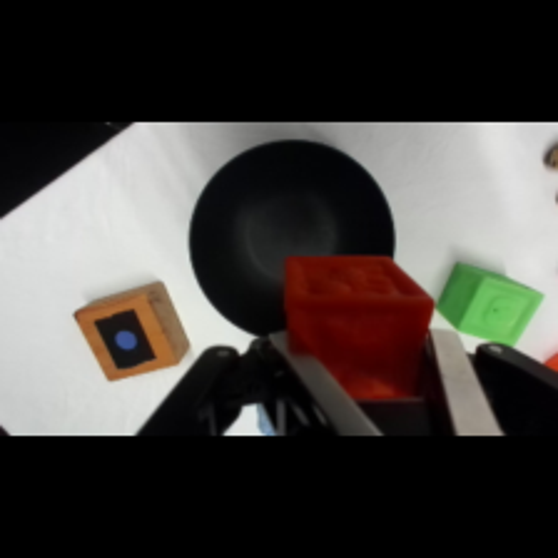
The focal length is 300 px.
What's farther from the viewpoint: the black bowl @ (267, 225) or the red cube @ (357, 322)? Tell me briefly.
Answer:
the black bowl
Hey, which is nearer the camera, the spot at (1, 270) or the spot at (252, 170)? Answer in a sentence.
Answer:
The spot at (252, 170) is in front.
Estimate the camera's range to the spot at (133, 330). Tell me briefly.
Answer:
Somewhere near 32 cm.
